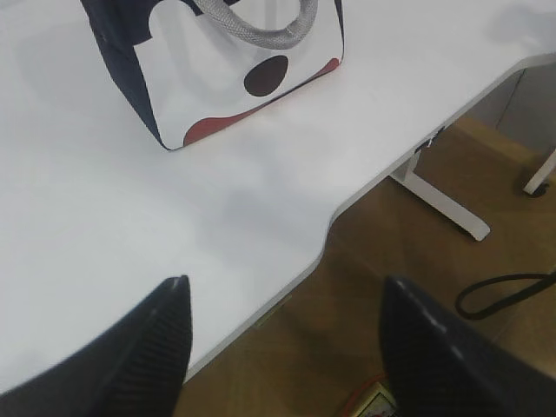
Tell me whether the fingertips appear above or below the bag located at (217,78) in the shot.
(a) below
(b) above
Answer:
(a) below
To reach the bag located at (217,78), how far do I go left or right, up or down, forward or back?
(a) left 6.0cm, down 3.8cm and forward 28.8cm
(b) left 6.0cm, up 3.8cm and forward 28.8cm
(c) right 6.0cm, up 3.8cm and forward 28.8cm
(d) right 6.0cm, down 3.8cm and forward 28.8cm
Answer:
(b) left 6.0cm, up 3.8cm and forward 28.8cm
